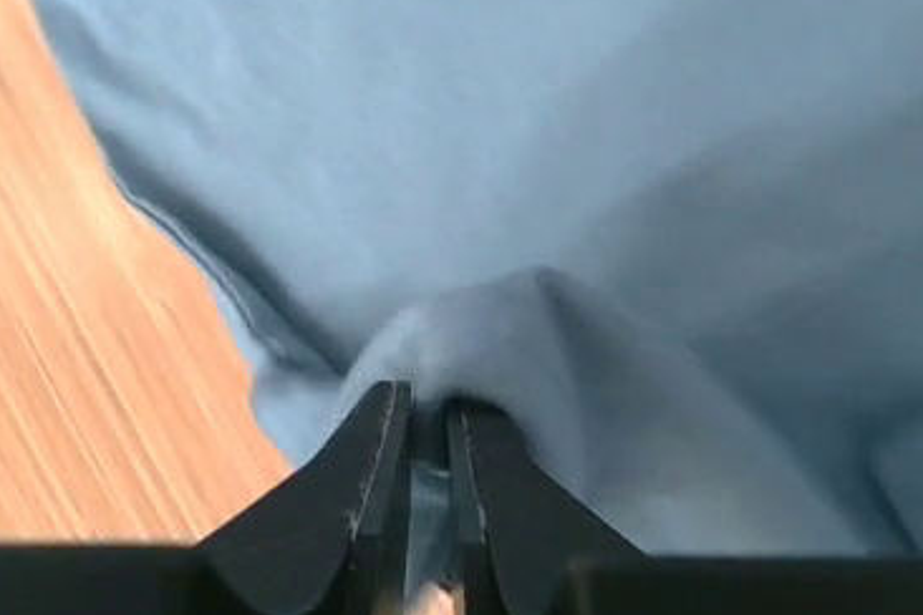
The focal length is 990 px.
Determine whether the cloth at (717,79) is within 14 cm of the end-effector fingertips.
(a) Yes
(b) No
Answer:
(a)
